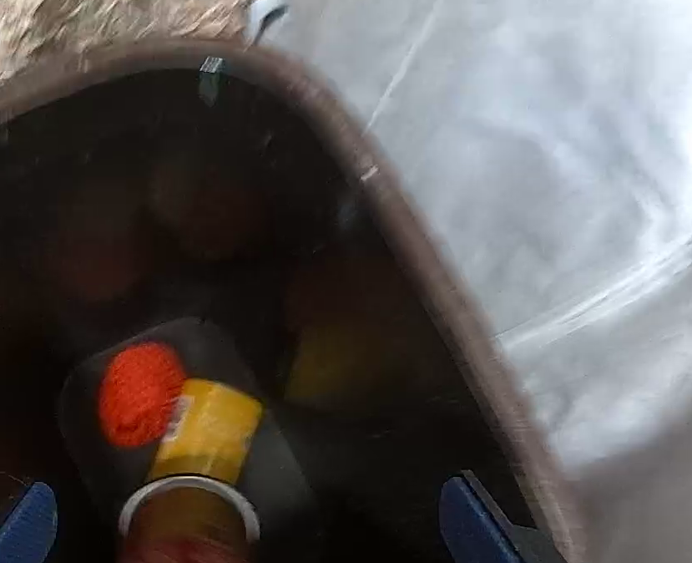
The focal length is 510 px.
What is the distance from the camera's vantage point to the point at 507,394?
0.538 feet

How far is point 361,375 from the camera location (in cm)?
23.1

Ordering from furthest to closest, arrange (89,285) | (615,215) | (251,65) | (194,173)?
(89,285) > (194,173) > (615,215) > (251,65)

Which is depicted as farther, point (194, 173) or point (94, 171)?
point (194, 173)

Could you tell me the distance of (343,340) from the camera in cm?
23.5

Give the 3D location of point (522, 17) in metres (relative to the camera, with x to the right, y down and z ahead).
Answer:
(0.080, -0.114, 0.192)

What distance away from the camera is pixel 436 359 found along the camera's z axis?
178 millimetres

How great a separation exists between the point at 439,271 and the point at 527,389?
0.146 metres

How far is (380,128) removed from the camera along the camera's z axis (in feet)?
0.975

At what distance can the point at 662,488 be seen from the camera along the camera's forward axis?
212mm

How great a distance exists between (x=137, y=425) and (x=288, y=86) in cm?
26.7

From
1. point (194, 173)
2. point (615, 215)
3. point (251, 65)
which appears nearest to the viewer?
point (251, 65)

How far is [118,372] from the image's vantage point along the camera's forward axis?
350mm

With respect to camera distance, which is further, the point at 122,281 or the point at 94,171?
the point at 122,281

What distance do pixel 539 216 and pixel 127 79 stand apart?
0.194m

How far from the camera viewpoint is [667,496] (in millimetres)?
207

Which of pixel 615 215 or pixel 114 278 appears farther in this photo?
pixel 114 278

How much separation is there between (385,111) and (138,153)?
0.145m

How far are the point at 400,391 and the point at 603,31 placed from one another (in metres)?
0.171

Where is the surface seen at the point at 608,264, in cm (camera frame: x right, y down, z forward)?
(12.4, -1.1, 21.9)

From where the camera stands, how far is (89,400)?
34.1 cm

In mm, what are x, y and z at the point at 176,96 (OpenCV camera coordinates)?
(-66, -77, 192)

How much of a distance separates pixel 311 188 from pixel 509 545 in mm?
154
